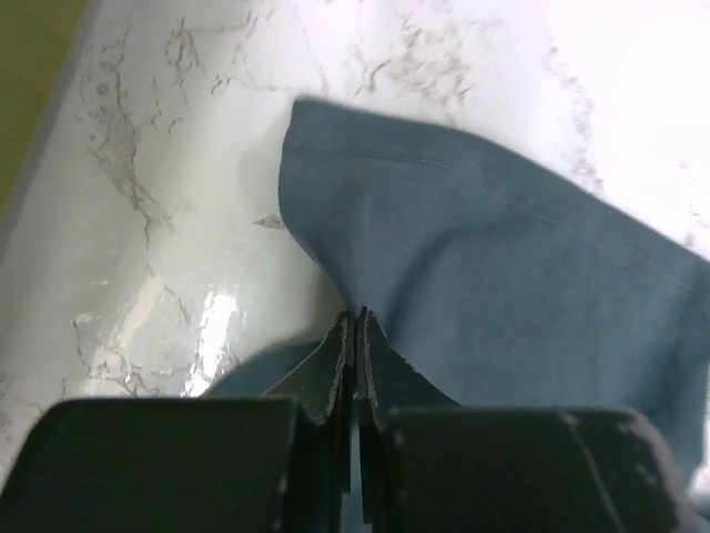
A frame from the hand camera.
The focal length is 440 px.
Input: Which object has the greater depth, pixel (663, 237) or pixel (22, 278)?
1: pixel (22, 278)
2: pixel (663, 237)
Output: 2
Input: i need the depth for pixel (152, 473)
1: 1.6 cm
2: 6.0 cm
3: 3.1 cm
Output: 3
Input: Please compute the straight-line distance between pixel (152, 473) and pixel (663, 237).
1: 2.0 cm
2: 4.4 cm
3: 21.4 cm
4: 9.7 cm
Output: 3
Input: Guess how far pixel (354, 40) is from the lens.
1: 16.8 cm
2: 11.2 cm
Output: 1
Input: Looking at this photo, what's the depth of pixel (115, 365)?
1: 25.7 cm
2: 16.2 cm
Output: 2
